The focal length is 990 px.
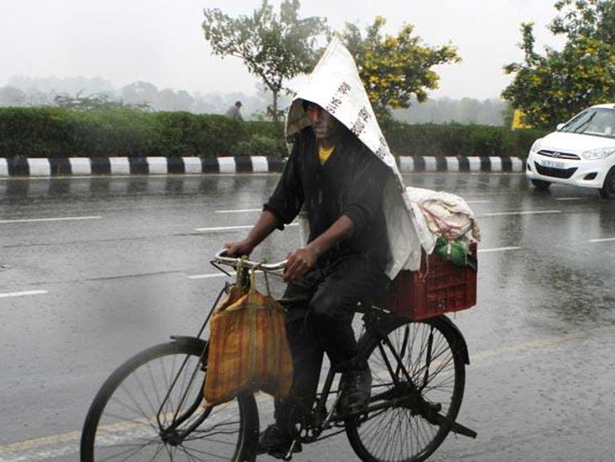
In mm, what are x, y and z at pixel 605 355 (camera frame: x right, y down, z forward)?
(1938, 809, 6433)

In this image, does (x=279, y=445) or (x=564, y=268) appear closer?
(x=279, y=445)

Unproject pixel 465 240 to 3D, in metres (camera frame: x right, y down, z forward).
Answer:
(0.67, 0.04, 4.15)

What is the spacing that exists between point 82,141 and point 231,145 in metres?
3.12

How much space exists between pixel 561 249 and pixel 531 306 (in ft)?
10.6

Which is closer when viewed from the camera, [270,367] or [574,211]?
[270,367]

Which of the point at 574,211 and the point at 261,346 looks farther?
the point at 574,211

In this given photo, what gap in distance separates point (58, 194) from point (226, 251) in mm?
10232

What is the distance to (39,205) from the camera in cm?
1235

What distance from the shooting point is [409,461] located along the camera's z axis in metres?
4.45

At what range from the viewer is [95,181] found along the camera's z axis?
51.1 ft

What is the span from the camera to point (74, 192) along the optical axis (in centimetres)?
1399

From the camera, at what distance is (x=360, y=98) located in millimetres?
3743

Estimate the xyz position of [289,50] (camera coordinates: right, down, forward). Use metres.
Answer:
(-0.39, -4.00, 21.95)

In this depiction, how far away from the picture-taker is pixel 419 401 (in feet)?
14.5

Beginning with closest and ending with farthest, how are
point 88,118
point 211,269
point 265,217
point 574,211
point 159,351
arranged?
point 159,351
point 265,217
point 211,269
point 574,211
point 88,118

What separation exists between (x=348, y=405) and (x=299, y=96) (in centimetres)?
129

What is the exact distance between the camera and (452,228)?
409 centimetres

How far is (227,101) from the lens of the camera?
2659 cm

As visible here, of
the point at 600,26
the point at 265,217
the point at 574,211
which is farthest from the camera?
the point at 600,26

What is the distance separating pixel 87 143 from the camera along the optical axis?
57.8ft

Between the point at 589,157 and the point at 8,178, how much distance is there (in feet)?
31.1

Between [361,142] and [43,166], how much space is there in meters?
13.4
